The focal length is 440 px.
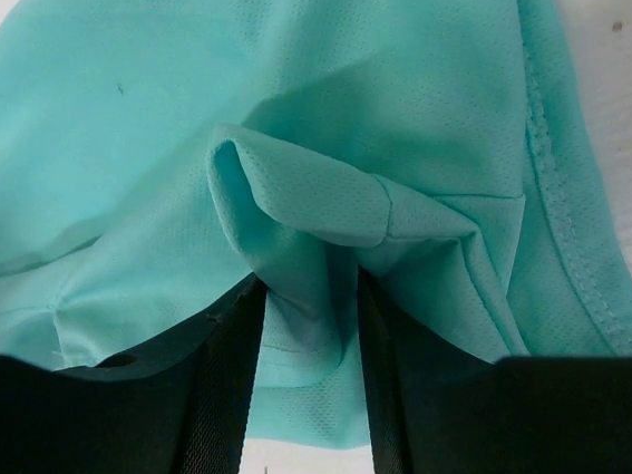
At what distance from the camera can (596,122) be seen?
0.331ft

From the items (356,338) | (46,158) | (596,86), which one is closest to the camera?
(596,86)

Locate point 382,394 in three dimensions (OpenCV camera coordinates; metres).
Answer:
(0.013, 0.031, 0.086)

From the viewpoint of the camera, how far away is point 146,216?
0.165 m

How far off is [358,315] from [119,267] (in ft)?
0.326

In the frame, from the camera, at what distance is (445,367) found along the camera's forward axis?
7.2cm

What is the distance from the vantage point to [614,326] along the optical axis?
11.8 centimetres

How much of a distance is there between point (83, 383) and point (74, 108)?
165mm

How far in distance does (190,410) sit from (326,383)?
0.269 ft

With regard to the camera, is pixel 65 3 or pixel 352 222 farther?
pixel 65 3

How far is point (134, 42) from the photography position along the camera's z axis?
149 mm

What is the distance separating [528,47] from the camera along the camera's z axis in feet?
0.326

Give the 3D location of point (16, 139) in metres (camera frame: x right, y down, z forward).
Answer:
(-0.137, -0.044, 0.200)

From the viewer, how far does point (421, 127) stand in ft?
0.375

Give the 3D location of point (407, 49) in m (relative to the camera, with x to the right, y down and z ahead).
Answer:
(0.023, -0.048, 0.109)

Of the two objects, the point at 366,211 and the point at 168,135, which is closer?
the point at 366,211

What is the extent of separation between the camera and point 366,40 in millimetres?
114

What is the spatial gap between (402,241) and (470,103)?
40 millimetres

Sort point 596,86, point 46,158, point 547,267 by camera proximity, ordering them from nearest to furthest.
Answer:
point 596,86 → point 547,267 → point 46,158

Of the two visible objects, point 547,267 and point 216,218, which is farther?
point 216,218

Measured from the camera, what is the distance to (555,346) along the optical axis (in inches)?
4.97

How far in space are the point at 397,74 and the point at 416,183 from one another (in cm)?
3.0

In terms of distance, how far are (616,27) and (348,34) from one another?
6.2 centimetres
